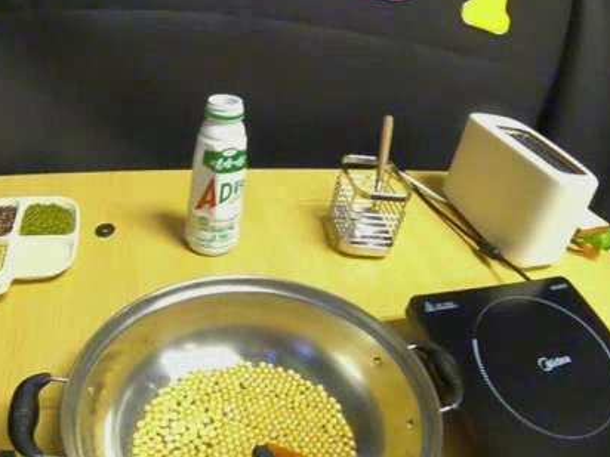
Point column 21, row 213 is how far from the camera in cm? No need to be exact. 49
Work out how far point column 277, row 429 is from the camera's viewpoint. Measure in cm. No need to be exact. 36
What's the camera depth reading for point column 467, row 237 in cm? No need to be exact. 70
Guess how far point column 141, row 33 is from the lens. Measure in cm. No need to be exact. 61
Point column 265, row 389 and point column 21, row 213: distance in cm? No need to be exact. 37
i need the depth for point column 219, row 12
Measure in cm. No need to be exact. 65
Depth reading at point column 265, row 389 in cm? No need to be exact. 39
